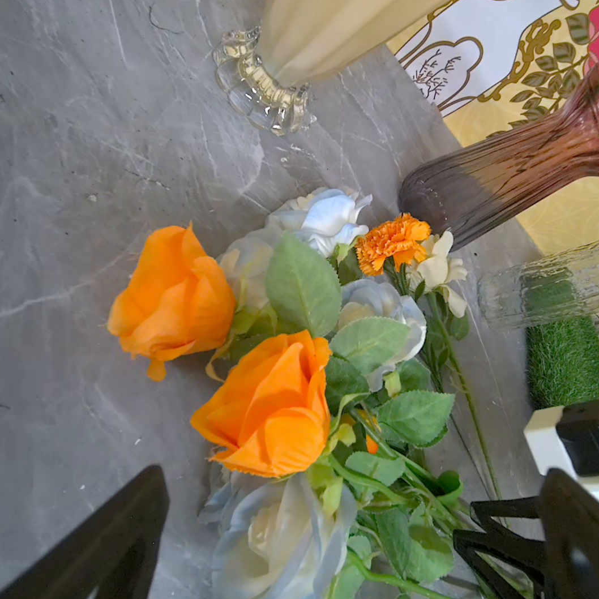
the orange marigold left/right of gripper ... right
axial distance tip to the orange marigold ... 26.0 cm
